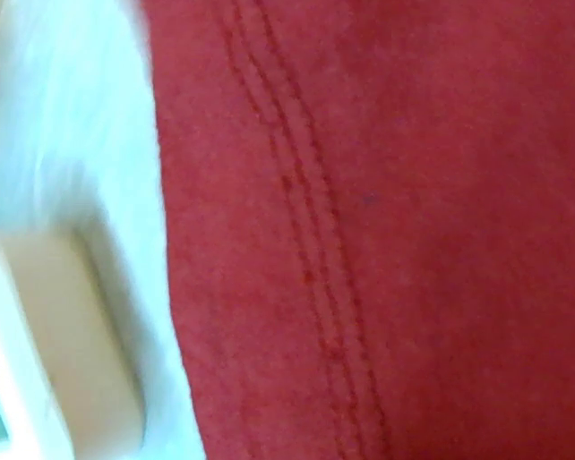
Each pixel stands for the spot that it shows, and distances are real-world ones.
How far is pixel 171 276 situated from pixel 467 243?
0.05 metres

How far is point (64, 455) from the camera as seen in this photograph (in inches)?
4.00

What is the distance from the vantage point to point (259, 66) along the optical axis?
0.327ft

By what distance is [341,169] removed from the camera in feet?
0.31

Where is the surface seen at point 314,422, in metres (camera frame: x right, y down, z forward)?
(0.004, 0.032, 0.097)

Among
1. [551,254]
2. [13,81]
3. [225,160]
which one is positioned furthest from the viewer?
[13,81]

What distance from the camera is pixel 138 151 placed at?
0.380ft

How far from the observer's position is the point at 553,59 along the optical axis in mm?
80

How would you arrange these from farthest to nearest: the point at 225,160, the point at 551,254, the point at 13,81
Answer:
the point at 13,81, the point at 225,160, the point at 551,254

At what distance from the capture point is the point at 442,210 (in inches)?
3.45

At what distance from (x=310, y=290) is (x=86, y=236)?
0.06 metres

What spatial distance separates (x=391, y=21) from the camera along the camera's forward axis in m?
0.09

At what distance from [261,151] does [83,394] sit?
0.06 meters

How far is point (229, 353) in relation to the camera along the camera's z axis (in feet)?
0.35

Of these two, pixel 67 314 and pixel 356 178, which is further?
pixel 67 314

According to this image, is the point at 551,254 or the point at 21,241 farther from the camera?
the point at 21,241

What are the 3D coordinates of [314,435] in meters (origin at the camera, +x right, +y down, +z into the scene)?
(0.004, 0.035, 0.098)

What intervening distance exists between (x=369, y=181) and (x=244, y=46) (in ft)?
0.11

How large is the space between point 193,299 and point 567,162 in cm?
6.8

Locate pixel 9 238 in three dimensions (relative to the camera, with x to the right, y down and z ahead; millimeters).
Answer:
(-56, 2, 109)

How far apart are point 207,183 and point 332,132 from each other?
25 millimetres

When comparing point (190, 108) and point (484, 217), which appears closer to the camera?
point (484, 217)

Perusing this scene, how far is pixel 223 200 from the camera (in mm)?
104
